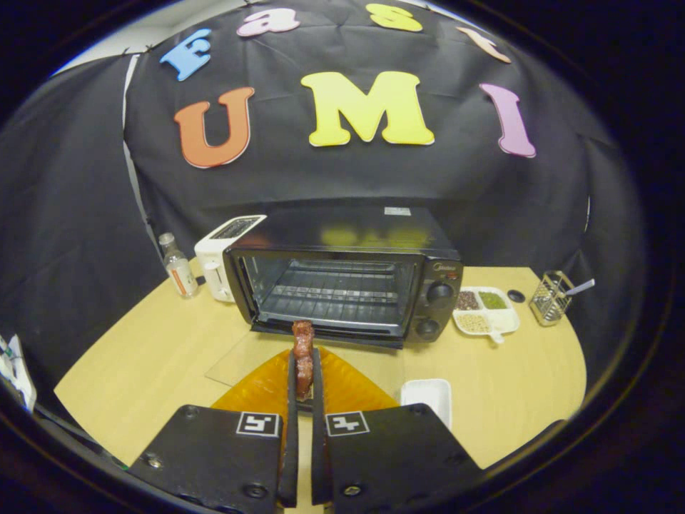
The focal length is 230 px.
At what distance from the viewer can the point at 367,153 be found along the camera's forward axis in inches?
23.18

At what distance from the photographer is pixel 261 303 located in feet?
1.301

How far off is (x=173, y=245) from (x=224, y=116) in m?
0.517

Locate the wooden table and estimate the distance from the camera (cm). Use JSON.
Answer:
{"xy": [143, 371], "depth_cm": 25.0}

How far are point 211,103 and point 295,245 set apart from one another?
0.718 metres

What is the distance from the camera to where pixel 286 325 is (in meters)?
0.374

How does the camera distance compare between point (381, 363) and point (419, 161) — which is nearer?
point (381, 363)

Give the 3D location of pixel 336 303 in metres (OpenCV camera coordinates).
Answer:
(-0.010, 0.099, 0.426)

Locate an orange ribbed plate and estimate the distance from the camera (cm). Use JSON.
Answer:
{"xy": [263, 389], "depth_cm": 8.7}

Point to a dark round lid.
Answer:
(516, 295)

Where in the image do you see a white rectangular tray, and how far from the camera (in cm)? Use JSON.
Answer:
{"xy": [426, 396], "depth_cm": 23.7}

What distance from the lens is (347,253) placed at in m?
0.286

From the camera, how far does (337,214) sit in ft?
1.455

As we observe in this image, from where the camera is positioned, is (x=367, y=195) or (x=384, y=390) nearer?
(x=384, y=390)

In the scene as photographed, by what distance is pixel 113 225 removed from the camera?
22.98 inches

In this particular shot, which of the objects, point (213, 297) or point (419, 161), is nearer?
point (213, 297)

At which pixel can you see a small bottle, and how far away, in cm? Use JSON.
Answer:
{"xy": [179, 268], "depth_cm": 46.0}

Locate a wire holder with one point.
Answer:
(549, 295)

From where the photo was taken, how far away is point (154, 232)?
797 mm

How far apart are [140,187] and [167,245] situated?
24.74 inches

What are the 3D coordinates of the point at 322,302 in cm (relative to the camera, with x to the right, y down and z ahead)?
(-3.6, 9.8, 42.7)

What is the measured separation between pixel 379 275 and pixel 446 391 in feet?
1.070

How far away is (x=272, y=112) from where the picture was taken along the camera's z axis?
539mm
